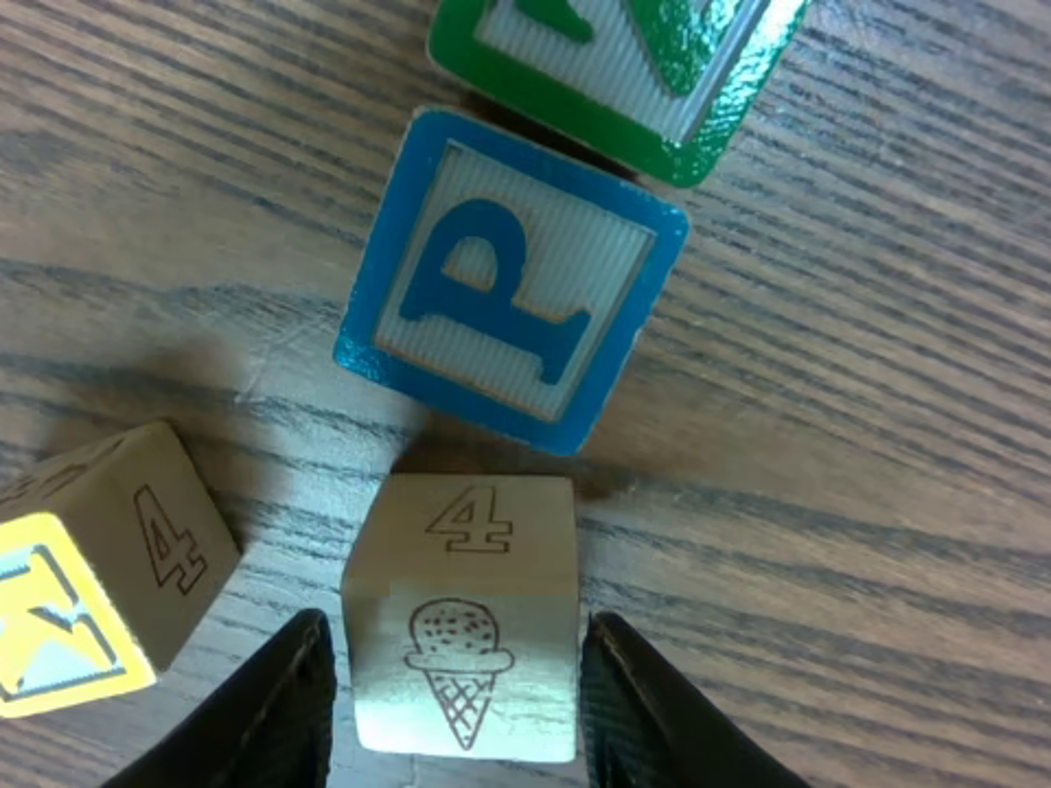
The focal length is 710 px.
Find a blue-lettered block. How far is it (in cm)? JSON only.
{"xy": [520, 255], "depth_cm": 7.2}
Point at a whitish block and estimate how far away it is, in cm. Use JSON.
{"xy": [463, 565], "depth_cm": 9.1}
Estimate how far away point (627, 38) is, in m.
0.064
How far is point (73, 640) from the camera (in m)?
0.099
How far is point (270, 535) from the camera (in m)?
0.125
